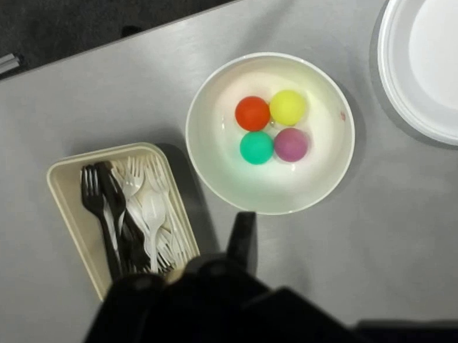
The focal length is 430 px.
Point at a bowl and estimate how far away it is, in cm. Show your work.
Position in the image: (286, 190)
Endpoints: (197, 92), (344, 175)
Size in the image = sqrt((344 - 197)^2 + (175 - 92)^2) = 169 px
Real size: about 17.7 cm
Distance from the camera = focal length * real size / size in the image = 430 * 17.7 / 169 = 45.0 cm
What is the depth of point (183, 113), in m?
0.516
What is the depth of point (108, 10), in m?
1.201
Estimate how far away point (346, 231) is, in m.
0.564
